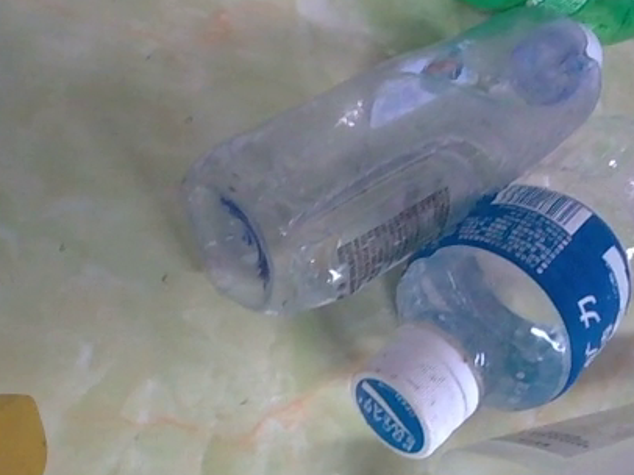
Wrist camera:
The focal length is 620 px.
Select the object that is smaller in real life: the labelled bottle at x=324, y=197 or the white cap at x=417, y=392.
[a] the white cap
[b] the labelled bottle
[a] the white cap
In the picture, does the path from the labelled bottle to the white cap at x=417, y=392 go down or up?
[a] up
[b] down
[b] down
